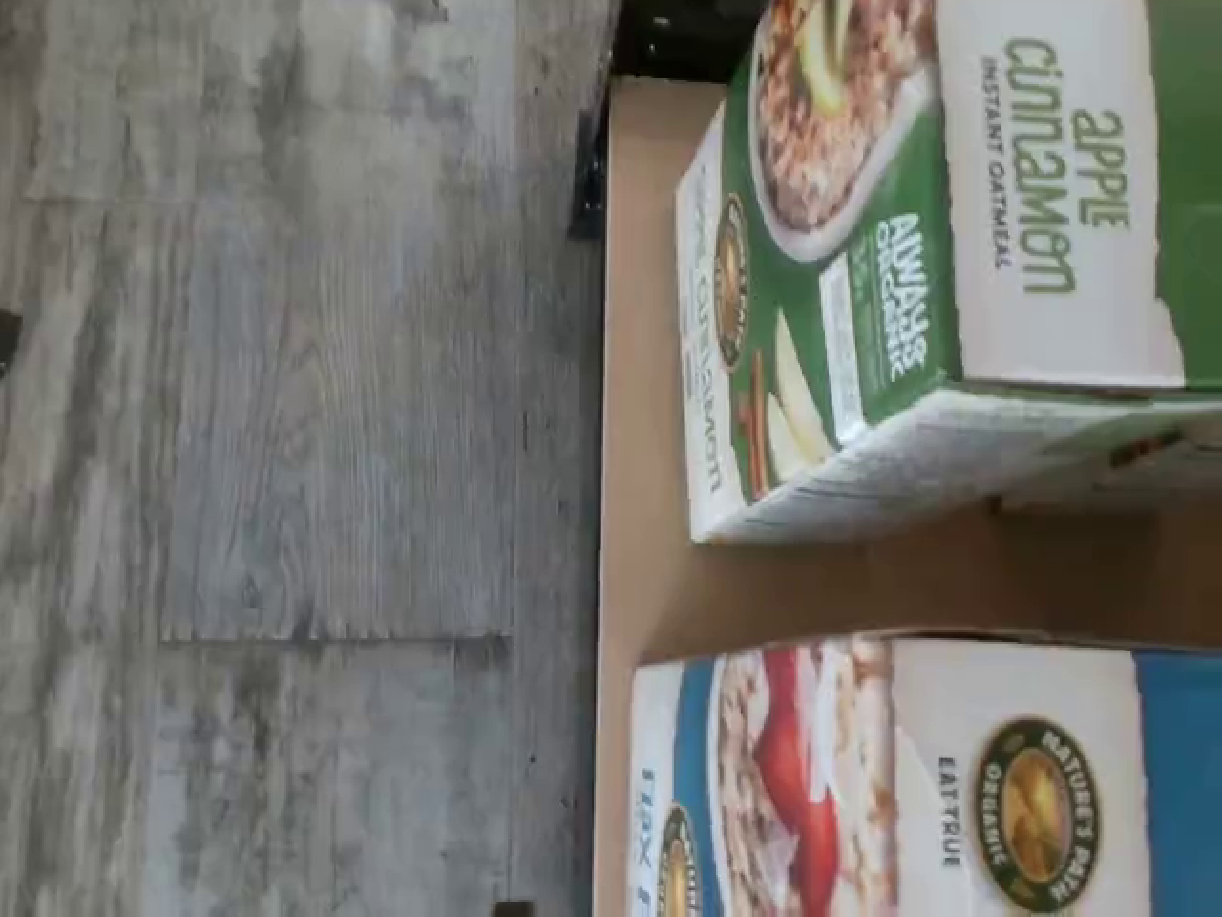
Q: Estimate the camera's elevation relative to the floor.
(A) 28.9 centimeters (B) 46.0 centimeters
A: (B)
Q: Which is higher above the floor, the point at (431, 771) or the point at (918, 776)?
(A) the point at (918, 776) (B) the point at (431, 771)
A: (A)
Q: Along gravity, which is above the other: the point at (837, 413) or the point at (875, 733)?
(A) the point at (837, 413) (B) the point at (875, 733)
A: (B)
